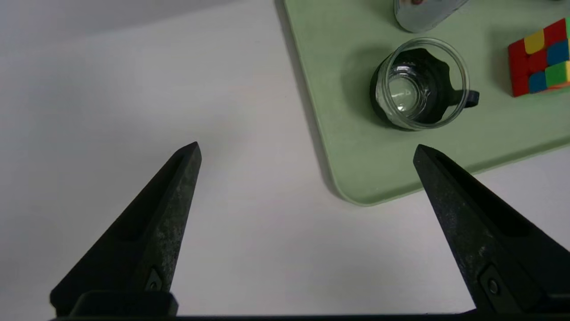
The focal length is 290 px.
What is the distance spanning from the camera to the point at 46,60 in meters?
0.259

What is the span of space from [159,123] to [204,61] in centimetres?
7.3

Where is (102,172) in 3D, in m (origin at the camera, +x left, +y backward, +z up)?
(0.169, -0.264, -0.009)

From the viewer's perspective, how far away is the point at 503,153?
29.8cm

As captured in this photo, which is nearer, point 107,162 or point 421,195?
point 107,162

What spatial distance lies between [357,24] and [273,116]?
0.123m

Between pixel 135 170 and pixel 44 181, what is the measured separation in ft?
0.267

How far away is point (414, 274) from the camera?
292mm

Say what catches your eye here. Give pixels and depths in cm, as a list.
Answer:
- cup (421, 85): 28.0 cm

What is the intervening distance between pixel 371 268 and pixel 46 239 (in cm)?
30.9

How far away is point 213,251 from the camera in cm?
27.4

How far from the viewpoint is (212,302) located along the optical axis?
274mm

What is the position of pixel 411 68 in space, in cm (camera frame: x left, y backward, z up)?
(-12.3, -27.5, 9.0)

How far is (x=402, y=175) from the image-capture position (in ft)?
0.946

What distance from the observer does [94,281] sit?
63 mm

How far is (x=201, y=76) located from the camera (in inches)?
10.71

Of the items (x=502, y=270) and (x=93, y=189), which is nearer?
(x=502, y=270)
